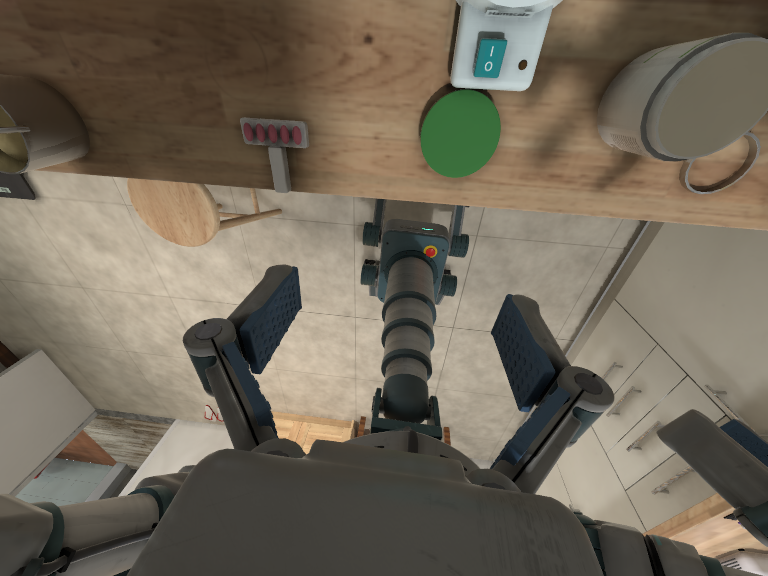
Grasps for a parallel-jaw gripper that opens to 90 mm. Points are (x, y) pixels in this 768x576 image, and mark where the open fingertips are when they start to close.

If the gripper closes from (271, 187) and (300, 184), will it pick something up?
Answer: No

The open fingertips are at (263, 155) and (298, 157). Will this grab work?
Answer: Yes

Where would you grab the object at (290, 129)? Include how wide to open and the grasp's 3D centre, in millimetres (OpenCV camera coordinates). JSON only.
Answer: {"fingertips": [[244, 146], [314, 153]], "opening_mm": 90, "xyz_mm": [-132, -175, 352]}

